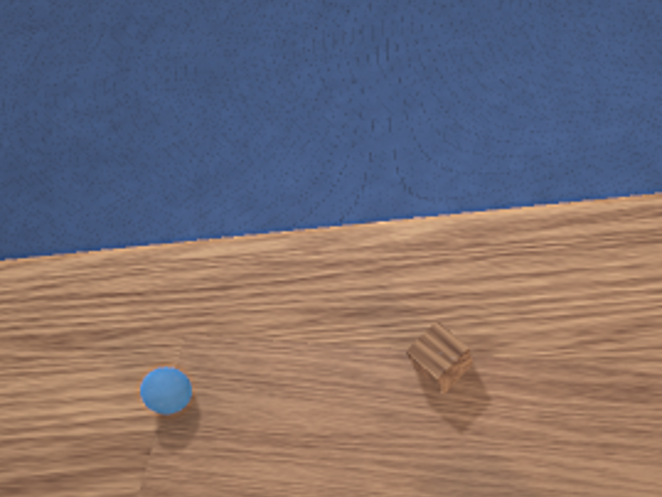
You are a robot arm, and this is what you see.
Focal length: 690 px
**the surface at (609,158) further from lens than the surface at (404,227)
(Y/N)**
Y

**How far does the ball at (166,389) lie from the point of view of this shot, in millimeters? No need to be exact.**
455 mm

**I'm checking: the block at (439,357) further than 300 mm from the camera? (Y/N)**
Y

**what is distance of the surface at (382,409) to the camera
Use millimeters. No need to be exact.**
434 mm

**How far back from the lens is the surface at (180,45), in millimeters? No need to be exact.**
2142 mm

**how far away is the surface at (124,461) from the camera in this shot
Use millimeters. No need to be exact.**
470 mm

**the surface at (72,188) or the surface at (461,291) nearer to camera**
the surface at (461,291)

